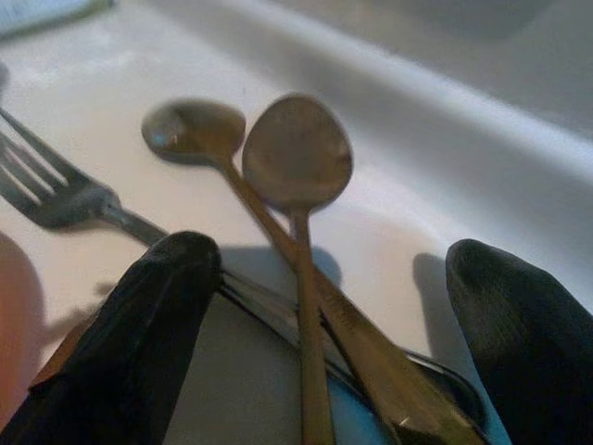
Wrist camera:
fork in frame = yes
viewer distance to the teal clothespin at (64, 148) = no teal clothespin in this image
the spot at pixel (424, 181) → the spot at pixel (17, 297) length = 135 mm
